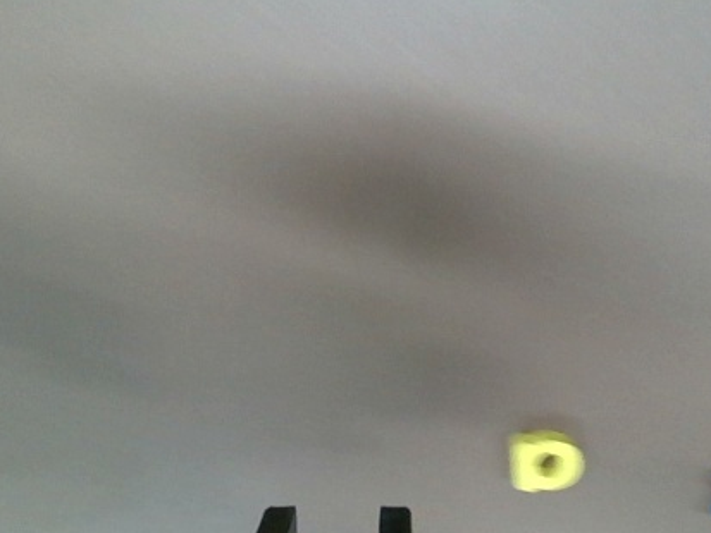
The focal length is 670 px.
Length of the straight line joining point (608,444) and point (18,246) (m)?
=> 0.238 m
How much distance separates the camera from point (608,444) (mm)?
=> 263 mm
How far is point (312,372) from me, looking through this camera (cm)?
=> 25.6 cm
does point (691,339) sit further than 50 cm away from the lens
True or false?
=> False
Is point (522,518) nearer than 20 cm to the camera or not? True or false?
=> False
